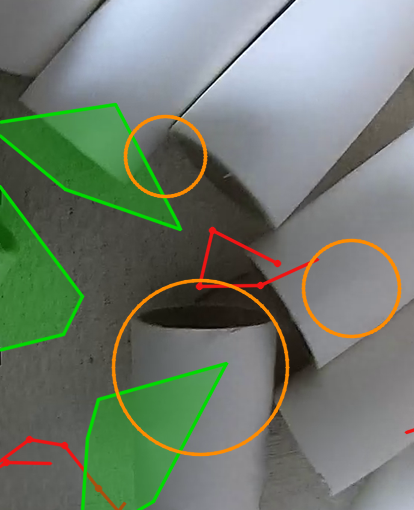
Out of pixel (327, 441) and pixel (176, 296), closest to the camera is pixel (327, 441).
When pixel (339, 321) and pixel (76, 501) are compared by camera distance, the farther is pixel (76, 501).
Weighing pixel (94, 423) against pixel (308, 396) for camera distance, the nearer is pixel (308, 396).
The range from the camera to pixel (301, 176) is 137 mm.
